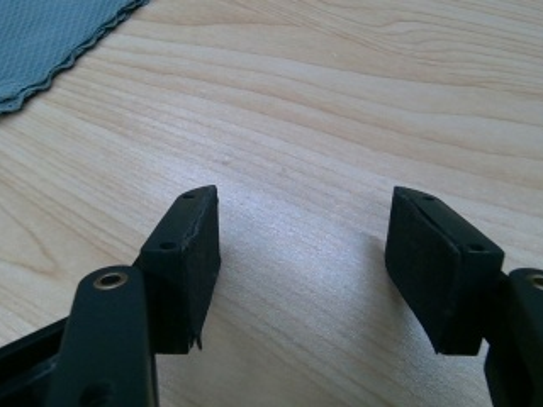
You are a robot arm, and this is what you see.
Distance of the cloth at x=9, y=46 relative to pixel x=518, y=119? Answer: ~206 millimeters
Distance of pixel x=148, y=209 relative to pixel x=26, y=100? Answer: ~73 millimeters
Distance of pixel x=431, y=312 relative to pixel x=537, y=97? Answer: ~114 millimeters
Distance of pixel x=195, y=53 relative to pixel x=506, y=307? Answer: ~141 millimeters
